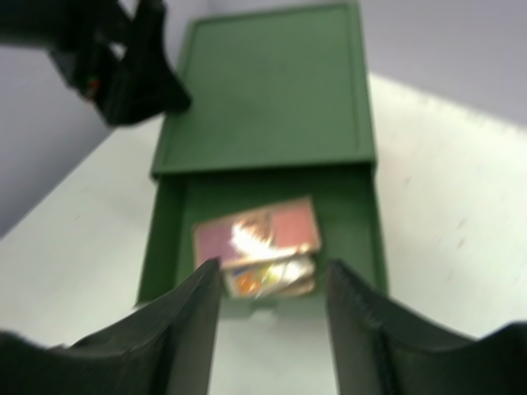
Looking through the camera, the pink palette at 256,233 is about 0.32 m away.
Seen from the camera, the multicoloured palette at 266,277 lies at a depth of 0.30 m.
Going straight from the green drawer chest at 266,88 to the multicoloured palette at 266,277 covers 0.17 m.
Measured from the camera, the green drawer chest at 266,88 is 0.35 m away.
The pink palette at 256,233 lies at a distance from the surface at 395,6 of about 0.40 m.
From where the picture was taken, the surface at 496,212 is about 0.46 m away.
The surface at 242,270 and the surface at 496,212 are 0.34 m apart.
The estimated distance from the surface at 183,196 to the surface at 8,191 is 0.42 m.
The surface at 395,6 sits 0.52 m from the camera.
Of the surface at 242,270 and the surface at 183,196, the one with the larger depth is the surface at 183,196.
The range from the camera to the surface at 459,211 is 0.47 m.
